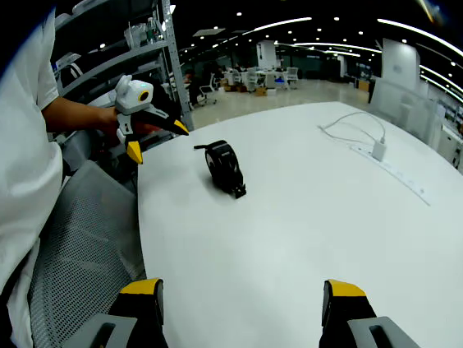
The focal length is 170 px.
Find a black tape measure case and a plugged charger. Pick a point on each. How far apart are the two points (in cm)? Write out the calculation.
Black tape measure case: at (220, 156), depth ≈ 30.0 cm
Plugged charger: at (378, 148), depth ≈ 36.1 cm
Difference across the image ≈ 41.9 cm
Depth difference = 36.1 − 30.0 = 6.1 cm
Total distance = √(difference across the image² + depth difference²) = √(41.9² + 6.1²) = 42.3 cm
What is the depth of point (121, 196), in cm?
33.2
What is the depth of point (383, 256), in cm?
19.6
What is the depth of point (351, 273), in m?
0.19
